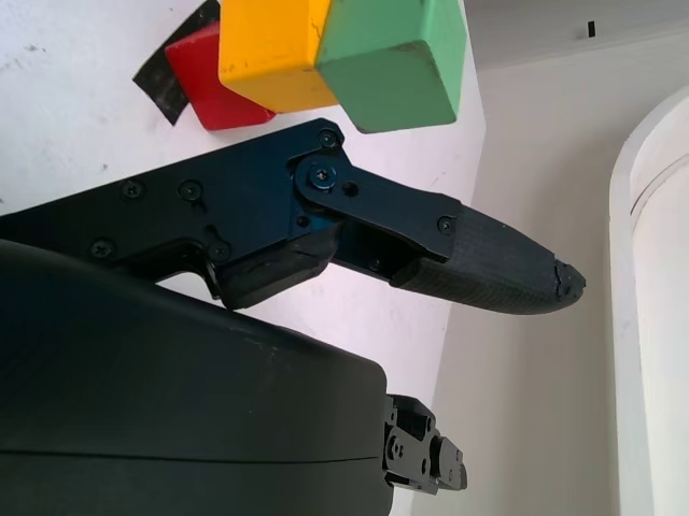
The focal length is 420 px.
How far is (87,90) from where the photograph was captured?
7.31 inches

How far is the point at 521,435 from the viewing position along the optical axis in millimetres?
638

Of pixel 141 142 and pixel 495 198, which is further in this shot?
pixel 495 198

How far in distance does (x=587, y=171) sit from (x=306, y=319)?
0.759 metres

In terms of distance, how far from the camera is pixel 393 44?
0.492 feet

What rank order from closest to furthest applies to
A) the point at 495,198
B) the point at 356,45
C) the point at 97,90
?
the point at 356,45 < the point at 97,90 < the point at 495,198

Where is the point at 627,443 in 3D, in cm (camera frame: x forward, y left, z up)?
(53.5, -35.0, -23.6)

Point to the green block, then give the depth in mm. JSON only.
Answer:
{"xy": [393, 60], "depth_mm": 157}

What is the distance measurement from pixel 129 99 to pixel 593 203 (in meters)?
0.830

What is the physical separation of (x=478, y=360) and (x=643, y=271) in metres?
0.349

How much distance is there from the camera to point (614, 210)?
2.294ft

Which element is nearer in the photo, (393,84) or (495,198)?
(393,84)

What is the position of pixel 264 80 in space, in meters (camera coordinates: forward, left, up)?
(0.184, 0.039, 0.078)

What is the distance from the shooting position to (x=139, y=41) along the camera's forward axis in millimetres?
207

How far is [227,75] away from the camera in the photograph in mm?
187

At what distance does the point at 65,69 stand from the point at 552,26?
128.4 centimetres

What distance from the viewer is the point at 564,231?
79.4cm

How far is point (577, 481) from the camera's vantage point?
589 mm
